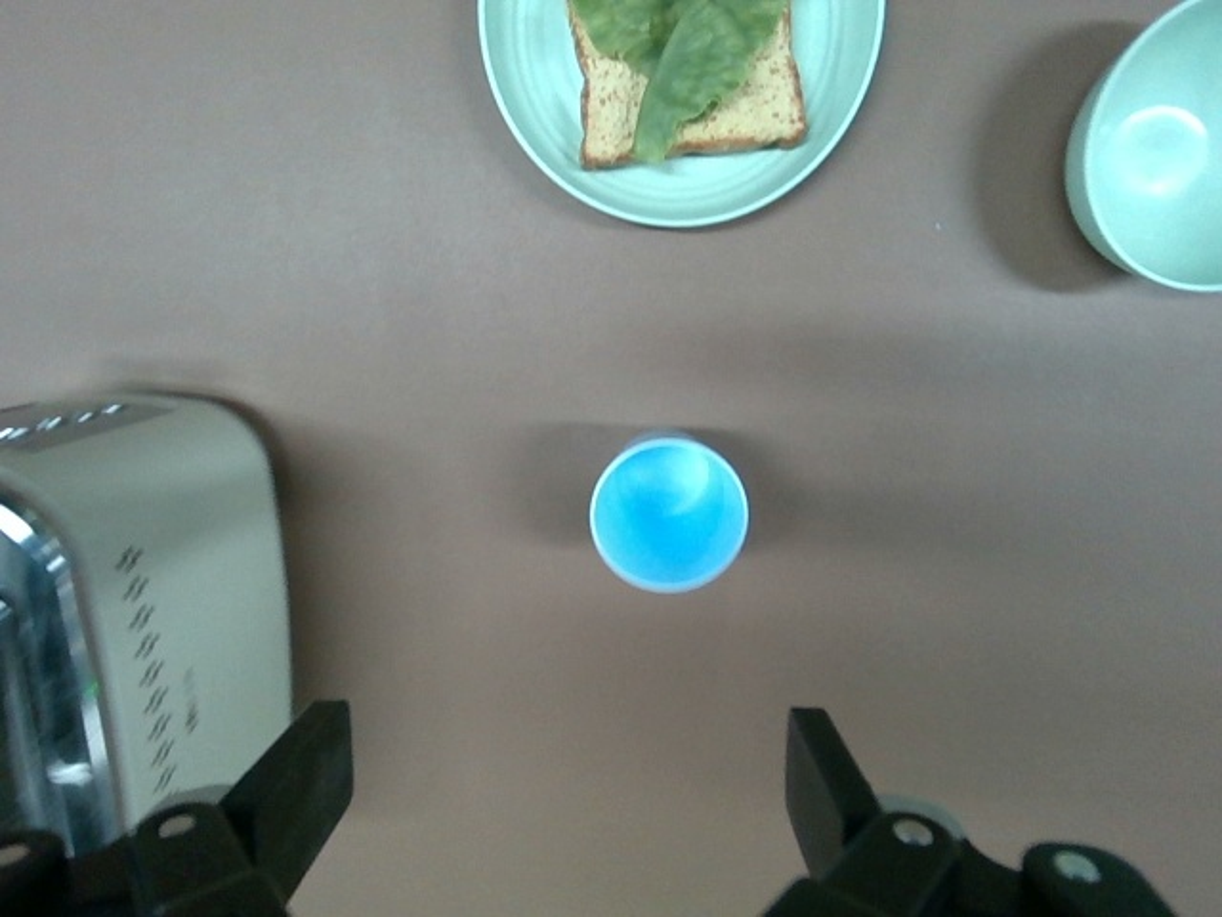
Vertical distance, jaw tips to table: 0.285 metres
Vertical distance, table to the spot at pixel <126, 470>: 0.121 metres
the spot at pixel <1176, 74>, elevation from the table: 0.017 metres
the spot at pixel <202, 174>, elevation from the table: 0.000 metres
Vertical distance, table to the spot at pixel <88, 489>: 0.147 metres
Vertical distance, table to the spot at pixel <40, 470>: 0.154 metres
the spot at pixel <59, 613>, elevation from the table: 0.177 metres
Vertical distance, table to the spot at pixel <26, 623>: 0.176 metres
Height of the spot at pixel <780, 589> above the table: 0.000 metres
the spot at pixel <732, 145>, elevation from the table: 0.020 metres
